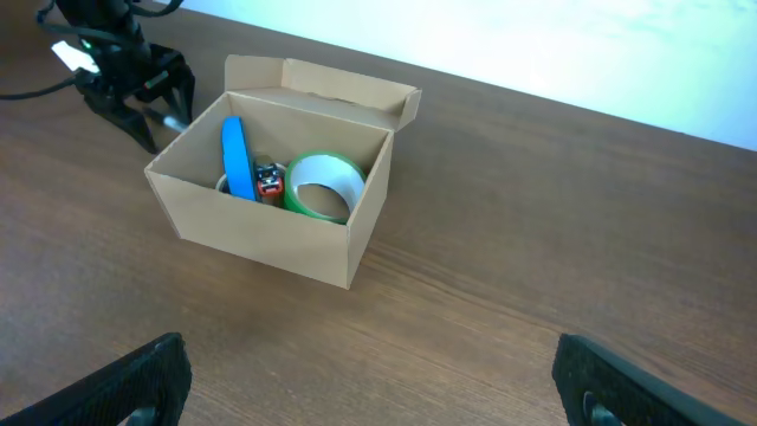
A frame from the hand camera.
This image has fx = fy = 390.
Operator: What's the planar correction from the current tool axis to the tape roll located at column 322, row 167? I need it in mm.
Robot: left: 60 millimetres, down: 58 millimetres
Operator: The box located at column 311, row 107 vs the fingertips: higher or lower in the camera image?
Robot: higher
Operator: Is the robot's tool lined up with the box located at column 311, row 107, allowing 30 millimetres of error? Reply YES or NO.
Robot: NO
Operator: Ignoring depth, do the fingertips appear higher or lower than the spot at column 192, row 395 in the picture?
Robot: higher
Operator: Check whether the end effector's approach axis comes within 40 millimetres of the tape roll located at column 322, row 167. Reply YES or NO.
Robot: NO
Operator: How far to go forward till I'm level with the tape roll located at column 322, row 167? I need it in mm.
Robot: 327 millimetres
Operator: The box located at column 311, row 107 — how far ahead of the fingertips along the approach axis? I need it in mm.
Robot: 372 millimetres
